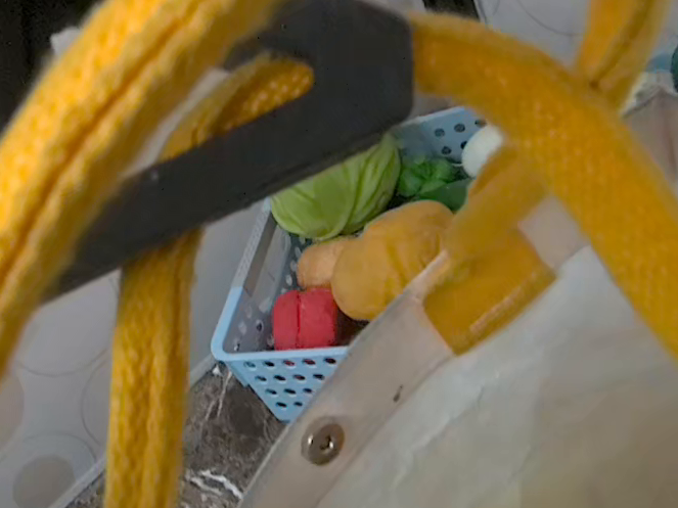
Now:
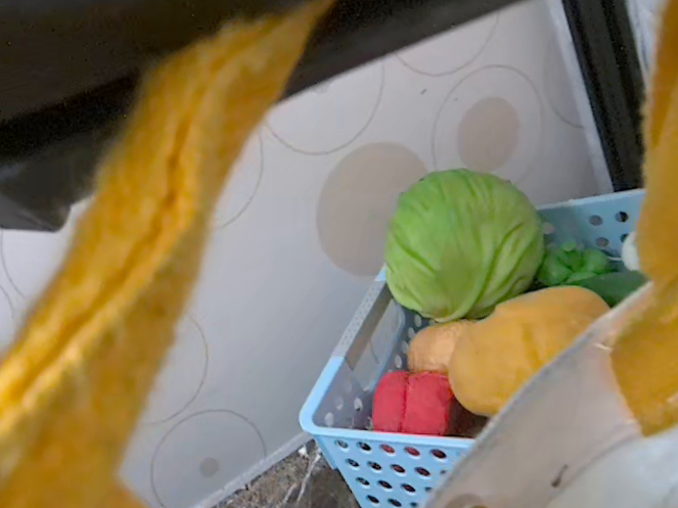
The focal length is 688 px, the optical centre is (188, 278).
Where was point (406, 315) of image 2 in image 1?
[292, 238]
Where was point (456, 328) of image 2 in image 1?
[335, 245]
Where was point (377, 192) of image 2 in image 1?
hidden
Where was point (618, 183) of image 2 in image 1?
hidden
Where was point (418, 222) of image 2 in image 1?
hidden
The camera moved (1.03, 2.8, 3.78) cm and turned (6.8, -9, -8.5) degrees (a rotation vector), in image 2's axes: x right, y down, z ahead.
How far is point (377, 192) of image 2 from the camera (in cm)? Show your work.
Same point in image 1: hidden, so can't triangulate
Estimated depth ≈ 56.4 cm
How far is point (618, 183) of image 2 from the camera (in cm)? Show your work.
Same point in image 1: hidden, so can't triangulate
Estimated depth ≈ 59.8 cm
